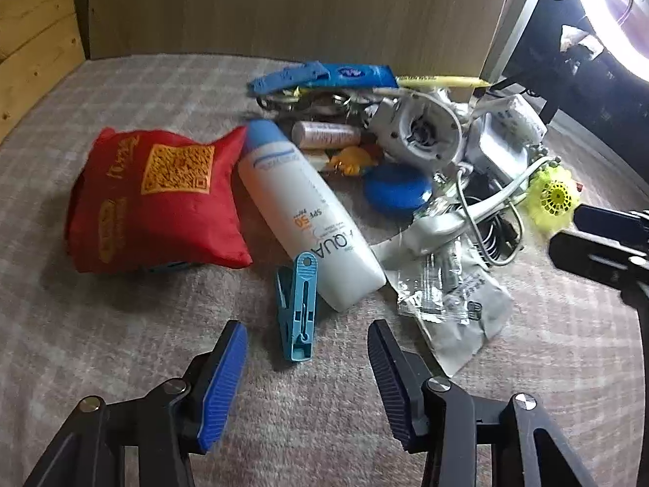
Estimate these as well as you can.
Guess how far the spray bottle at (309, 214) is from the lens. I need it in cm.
17.0 cm, roughly.
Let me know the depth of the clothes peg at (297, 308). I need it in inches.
5.8 in or so.
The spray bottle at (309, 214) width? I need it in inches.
1.8 in wide.
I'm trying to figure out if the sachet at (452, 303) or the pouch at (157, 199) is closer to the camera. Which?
The closer one is the pouch.
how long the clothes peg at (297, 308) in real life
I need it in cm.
Maybe 5.5 cm.
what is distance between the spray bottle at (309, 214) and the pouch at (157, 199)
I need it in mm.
About 83 mm apart.
